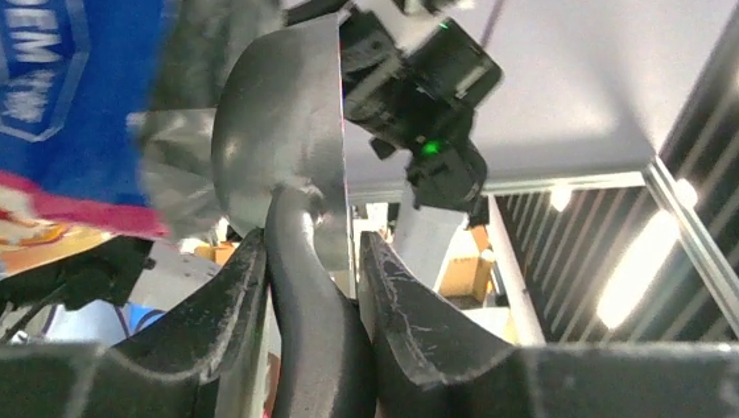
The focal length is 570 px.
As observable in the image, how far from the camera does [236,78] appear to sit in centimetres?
16.3

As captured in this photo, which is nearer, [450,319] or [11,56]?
[450,319]

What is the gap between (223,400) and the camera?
0.216 ft

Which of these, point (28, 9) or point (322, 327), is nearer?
point (322, 327)

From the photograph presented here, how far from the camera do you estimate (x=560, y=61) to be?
0.84m

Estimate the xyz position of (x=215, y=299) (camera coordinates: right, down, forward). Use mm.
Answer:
(-26, 15, 94)

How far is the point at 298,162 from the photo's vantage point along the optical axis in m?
0.15

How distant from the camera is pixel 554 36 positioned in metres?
0.81

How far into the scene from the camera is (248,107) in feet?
0.51

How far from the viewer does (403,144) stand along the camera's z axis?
0.52m

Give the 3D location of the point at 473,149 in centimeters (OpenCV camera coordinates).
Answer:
(9.3, -5.5, 52.2)

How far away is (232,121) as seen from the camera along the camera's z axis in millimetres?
158

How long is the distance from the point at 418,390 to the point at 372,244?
0.216ft

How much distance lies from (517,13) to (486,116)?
18.7 centimetres

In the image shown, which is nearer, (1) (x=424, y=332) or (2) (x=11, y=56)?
(1) (x=424, y=332)

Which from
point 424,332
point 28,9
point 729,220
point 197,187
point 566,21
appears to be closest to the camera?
point 424,332

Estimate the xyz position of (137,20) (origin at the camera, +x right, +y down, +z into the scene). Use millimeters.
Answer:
(-55, -44, 127)

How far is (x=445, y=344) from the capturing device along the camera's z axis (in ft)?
0.25

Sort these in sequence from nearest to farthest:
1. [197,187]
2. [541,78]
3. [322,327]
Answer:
1. [322,327]
2. [197,187]
3. [541,78]

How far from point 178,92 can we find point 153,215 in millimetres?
158

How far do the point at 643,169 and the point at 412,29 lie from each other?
2.477ft

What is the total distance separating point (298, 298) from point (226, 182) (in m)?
0.06

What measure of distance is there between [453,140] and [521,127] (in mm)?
473
